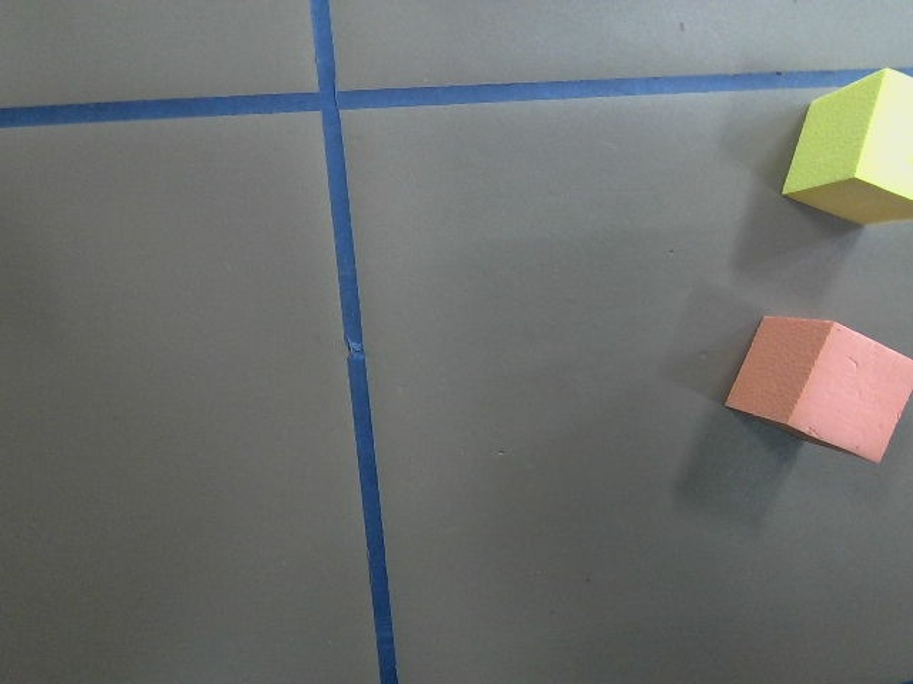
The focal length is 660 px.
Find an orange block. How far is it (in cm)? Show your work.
Location: (816, 378)
Endpoints: (801, 437), (847, 328)
Size in the image = √((847 − 801)² + (437 − 328)²) = 118 px
Actual size ≈ 6.2 cm
Depth = focal length × actual size / size in the image = 660 × 6.2 / 118 = 34.7 cm
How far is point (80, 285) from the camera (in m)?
0.349
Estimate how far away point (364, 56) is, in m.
0.361
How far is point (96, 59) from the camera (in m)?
0.342
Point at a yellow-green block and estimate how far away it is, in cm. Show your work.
Location: (850, 170)
Endpoints: (848, 86), (848, 218)
Size in the image = 218 − 86 = 132 px
Actual size ≈ 7.6 cm
Depth = focal length × actual size / size in the image = 660 × 7.6 / 132 = 38.0 cm
